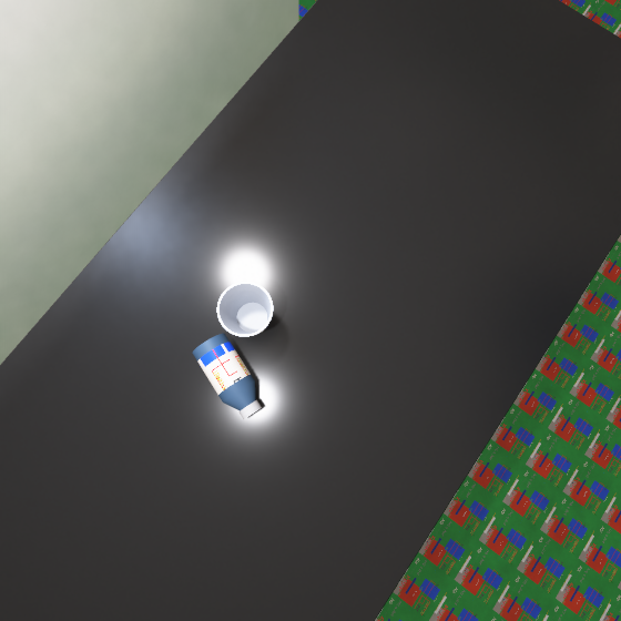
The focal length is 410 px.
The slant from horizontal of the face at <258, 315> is 1 deg.
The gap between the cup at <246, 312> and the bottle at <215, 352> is 0.015m.
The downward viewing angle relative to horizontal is 80 deg.
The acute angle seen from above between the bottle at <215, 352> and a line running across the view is 56 deg.
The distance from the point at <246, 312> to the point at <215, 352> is 0.088m.
